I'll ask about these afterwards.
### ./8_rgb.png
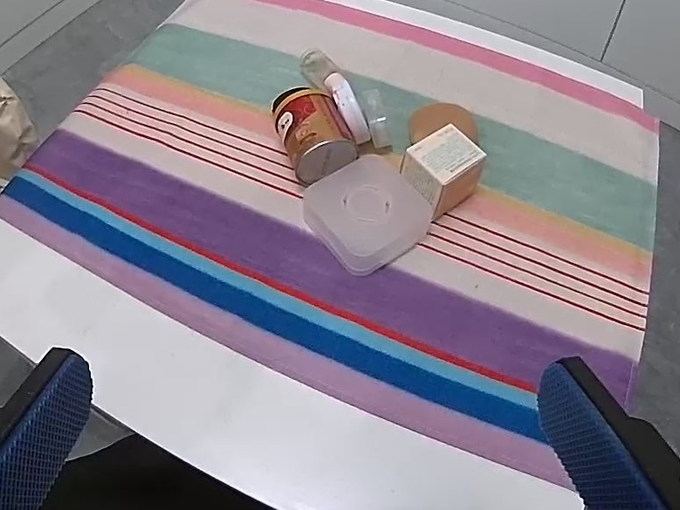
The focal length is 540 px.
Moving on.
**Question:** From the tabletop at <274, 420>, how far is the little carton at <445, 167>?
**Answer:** 221 millimeters

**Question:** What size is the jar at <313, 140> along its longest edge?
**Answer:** 78 millimeters

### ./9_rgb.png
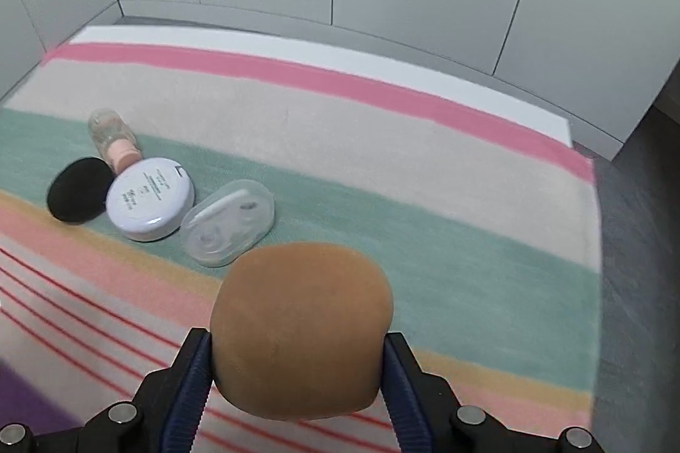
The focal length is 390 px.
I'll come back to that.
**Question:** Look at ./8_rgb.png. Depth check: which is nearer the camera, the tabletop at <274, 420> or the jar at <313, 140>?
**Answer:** The tabletop

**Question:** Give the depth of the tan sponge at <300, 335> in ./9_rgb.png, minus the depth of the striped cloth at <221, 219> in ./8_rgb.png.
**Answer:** -324 millimeters

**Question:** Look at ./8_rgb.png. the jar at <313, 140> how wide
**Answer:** 52 millimeters

